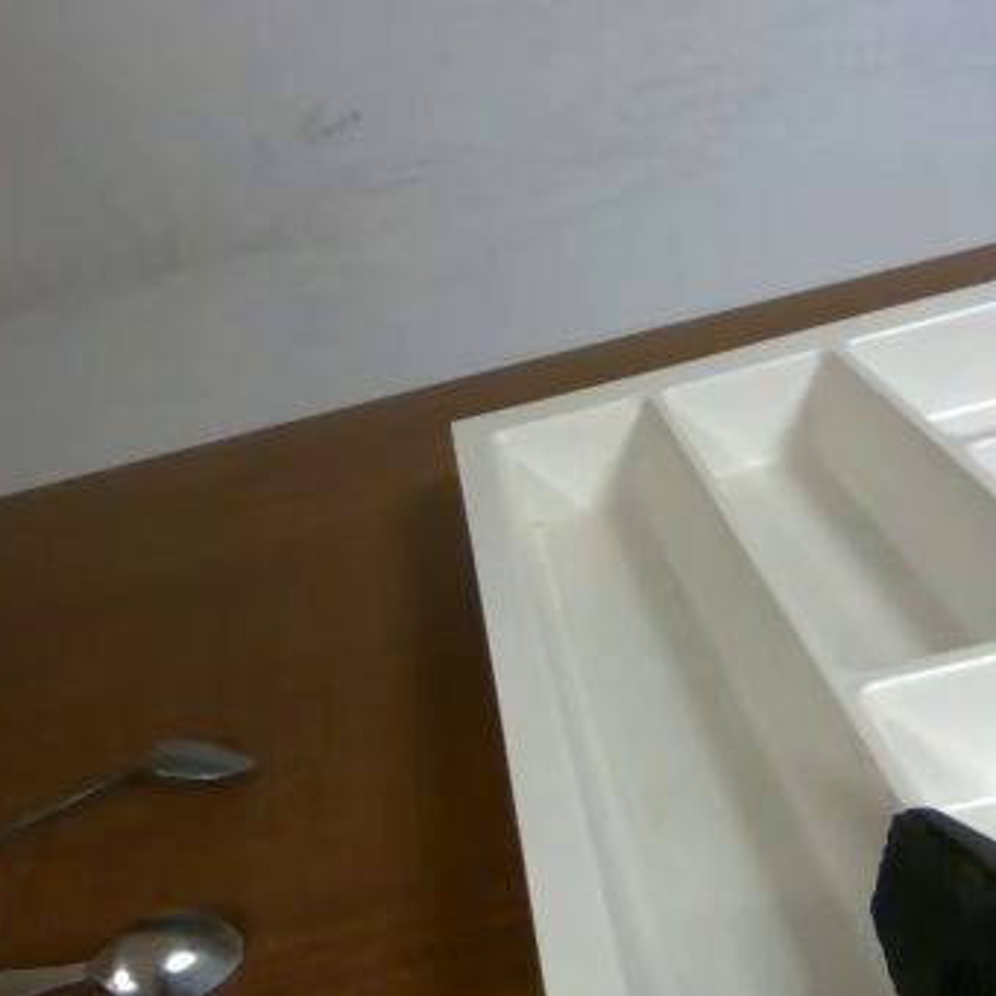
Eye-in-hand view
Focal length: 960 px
whats the distance to the white container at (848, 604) from the gripper fingers
In cm, please.
Answer:
30.6
Q: how far are the fingertips from the spoon at (171, 962), in cm?
Answer:
22.3
